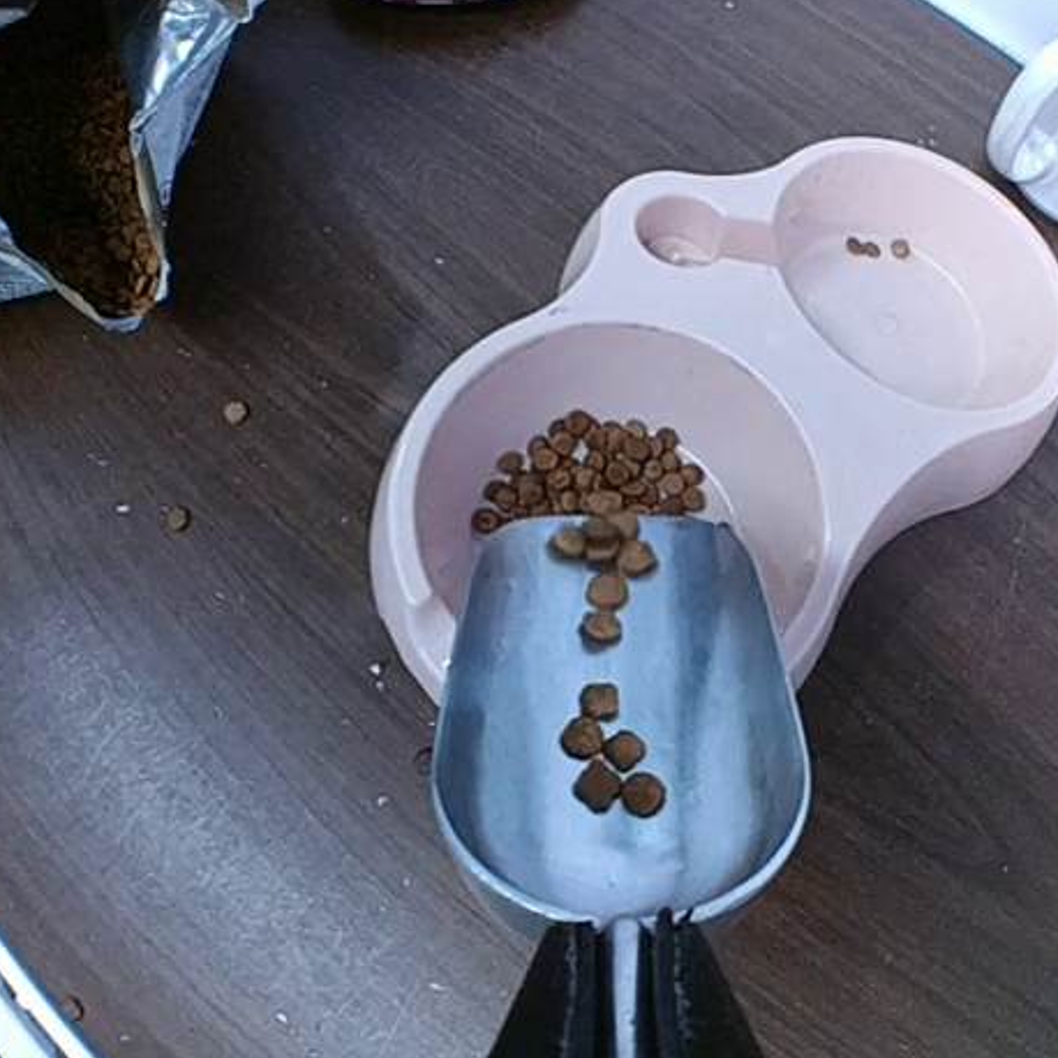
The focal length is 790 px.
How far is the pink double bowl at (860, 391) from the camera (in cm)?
25.1
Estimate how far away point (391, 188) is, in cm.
31.7
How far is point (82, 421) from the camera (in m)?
0.27
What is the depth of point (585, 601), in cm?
14.5
